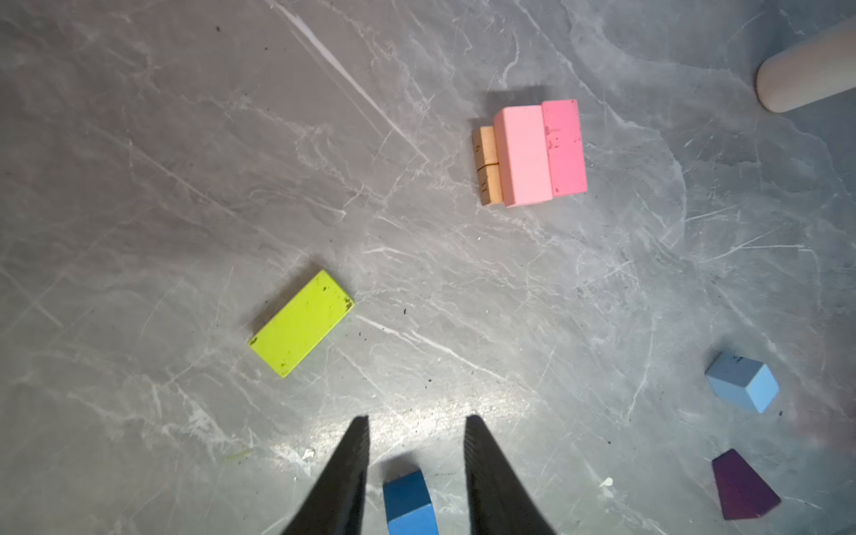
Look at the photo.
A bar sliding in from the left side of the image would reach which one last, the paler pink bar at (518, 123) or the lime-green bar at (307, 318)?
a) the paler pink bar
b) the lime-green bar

a

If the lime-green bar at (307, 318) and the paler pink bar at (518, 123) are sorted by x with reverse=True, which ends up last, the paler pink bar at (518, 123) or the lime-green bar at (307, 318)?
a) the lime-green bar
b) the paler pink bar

a

